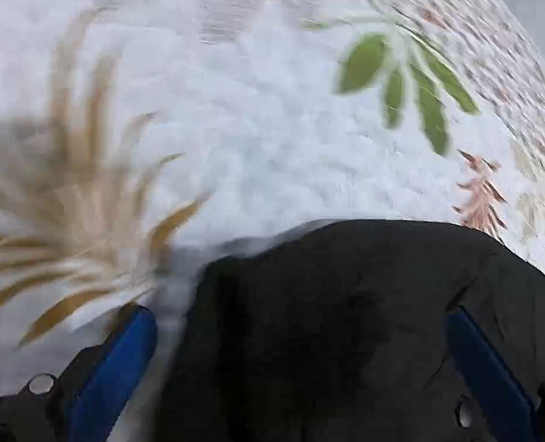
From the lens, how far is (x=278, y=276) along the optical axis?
0.131 m

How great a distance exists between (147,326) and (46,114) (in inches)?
2.86

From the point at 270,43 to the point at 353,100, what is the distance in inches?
1.84

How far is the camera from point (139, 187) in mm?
107

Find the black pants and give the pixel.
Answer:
(348, 384)

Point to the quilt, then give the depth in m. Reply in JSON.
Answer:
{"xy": [241, 89], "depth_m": 0.128}

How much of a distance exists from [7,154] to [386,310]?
149 mm

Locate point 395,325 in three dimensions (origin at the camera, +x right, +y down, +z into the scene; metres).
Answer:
(0.050, 0.044, 0.139)

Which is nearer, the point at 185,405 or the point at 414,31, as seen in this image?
the point at 185,405

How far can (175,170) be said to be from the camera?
113 mm

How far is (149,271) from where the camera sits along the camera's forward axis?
0.106m

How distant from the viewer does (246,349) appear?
120 mm

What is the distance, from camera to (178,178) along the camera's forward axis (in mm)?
114

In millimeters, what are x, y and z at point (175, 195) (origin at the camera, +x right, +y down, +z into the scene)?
(-31, -8, 113)

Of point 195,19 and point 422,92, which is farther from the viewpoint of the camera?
point 422,92

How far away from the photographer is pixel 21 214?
8.8 centimetres

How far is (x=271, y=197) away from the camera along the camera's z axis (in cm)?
13.0

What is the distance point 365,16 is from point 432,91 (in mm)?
61

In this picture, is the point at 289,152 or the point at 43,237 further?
the point at 289,152
